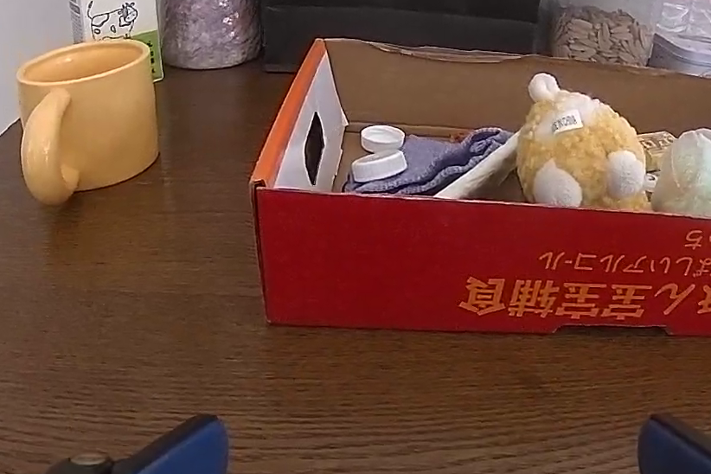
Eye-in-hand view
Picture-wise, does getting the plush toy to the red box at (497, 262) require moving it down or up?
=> Down
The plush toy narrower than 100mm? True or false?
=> True
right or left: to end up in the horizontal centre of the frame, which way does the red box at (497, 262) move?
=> Left
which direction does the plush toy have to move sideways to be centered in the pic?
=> Left
